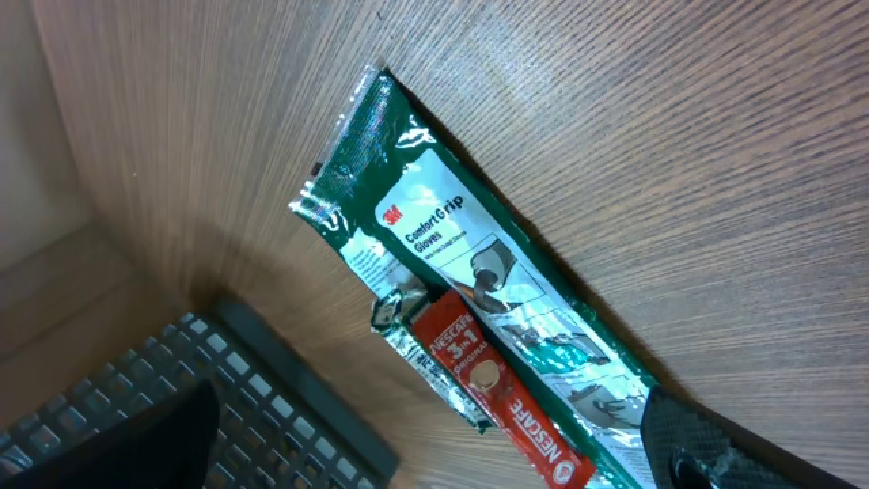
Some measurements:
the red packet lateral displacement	9 millimeters to the right
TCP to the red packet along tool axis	128 millimeters
